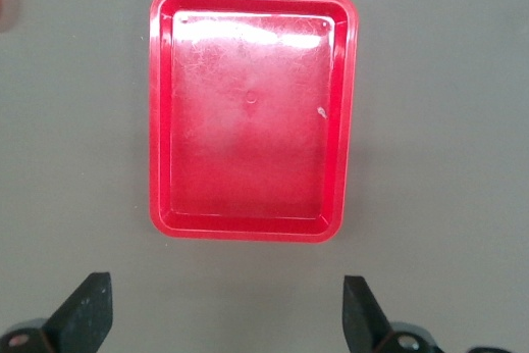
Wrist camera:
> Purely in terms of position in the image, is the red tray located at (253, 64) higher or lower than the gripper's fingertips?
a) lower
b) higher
b
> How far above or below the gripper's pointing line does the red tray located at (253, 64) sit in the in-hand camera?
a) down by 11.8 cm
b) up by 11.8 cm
b
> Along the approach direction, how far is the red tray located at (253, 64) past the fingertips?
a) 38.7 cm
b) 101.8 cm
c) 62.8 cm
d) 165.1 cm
a
